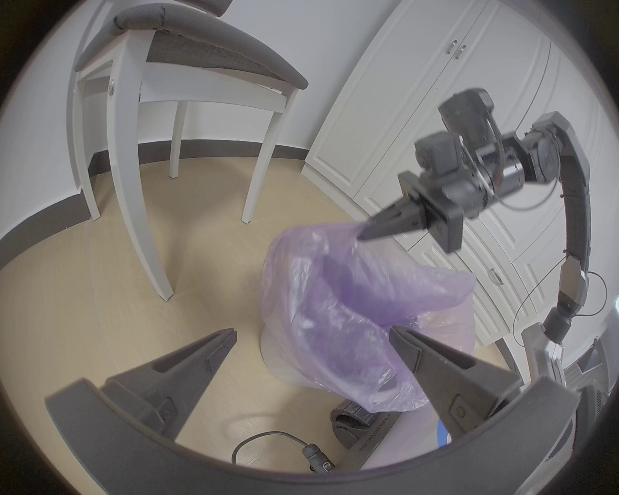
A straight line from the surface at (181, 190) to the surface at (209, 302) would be 434 millimeters long.
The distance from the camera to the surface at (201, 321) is 296 millimeters.
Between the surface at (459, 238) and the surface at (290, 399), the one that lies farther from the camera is the surface at (290, 399).
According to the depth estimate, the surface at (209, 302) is 330 millimeters from the camera.
